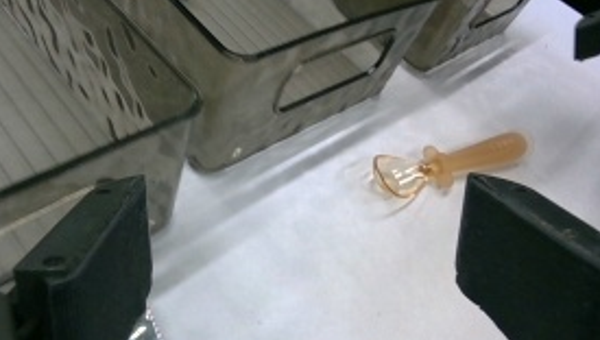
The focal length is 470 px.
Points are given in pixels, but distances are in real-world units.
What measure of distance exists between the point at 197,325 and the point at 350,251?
0.083 m

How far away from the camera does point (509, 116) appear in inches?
13.78

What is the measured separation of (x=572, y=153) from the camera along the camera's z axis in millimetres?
346

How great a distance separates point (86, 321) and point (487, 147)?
0.285 meters

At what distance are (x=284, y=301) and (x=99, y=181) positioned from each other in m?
0.101

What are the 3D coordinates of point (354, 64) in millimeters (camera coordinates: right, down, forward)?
(36, -71, 321)

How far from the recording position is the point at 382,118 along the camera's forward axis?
30.2 cm

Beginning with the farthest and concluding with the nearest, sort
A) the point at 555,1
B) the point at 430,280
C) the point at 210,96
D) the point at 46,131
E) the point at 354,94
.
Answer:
the point at 555,1, the point at 354,94, the point at 430,280, the point at 46,131, the point at 210,96

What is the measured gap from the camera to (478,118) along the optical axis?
0.335m

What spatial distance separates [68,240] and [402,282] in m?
0.187

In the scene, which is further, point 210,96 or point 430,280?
point 430,280

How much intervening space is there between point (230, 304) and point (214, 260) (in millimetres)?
21

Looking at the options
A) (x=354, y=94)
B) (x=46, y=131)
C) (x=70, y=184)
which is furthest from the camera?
(x=354, y=94)

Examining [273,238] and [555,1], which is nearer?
[273,238]

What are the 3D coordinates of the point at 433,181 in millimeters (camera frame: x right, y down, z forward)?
(77, 7, 280)

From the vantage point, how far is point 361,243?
236 mm

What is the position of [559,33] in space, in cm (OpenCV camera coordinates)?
(24.4, -12.9, 46.3)

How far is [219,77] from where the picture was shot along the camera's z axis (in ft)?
0.598

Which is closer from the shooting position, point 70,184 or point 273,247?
point 70,184

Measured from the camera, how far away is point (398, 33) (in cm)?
25.8

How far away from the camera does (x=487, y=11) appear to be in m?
0.340

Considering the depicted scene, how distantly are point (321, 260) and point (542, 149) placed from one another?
0.663 feet

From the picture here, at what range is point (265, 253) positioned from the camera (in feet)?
0.705
